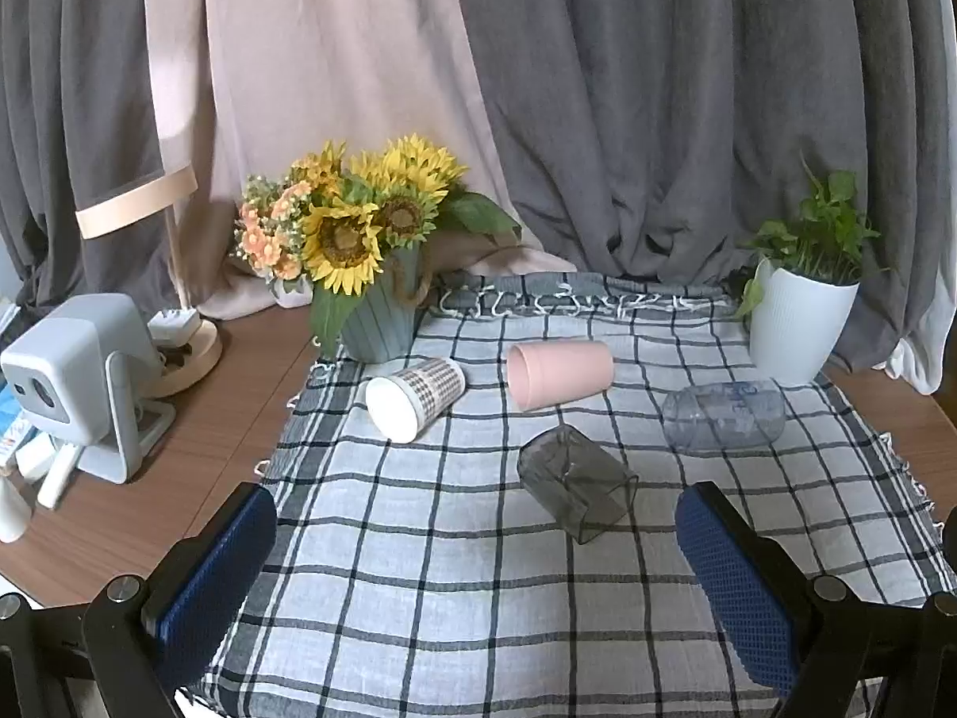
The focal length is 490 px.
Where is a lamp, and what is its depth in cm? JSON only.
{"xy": [174, 329], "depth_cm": 63.0}
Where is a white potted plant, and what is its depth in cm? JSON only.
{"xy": [800, 293], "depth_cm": 46.8}
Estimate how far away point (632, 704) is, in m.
0.261
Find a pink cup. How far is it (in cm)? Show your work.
Pixel: (566, 369)
Endpoints: (507, 379), (613, 368)
Apparent size = √((613 − 507)² + (379 − 368)²) = 107 px
Real size ≈ 12.1 cm
Distance = focal length × real size ÷ apparent size = 490 × 12.1 ÷ 107 = 55.4 cm
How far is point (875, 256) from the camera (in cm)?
49.7
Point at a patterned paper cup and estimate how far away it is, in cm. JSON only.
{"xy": [403, 401], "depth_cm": 47.7}
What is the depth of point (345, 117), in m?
0.600
